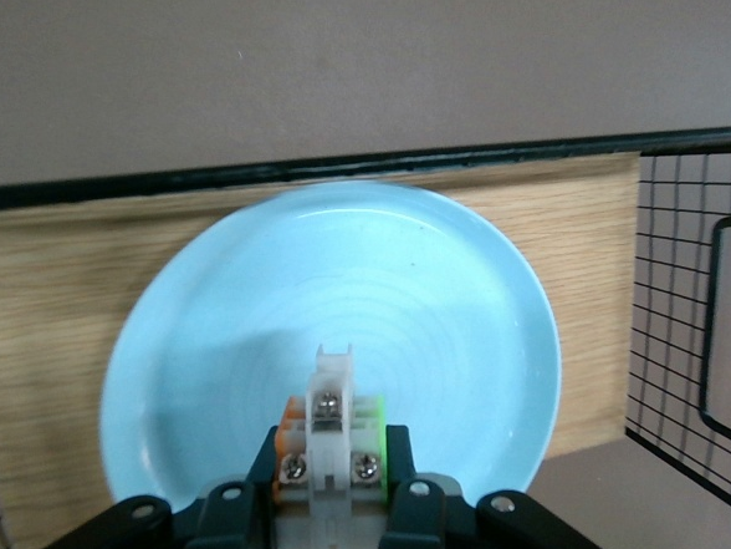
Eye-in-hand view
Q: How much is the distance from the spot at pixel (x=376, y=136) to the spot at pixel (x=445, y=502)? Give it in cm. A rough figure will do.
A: 28 cm
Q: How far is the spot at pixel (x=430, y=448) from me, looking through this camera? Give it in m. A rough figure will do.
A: 0.26 m
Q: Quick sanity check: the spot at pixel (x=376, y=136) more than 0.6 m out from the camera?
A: No
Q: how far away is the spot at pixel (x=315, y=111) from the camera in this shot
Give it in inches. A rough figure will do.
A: 13 in
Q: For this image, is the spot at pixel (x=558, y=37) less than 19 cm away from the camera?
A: No
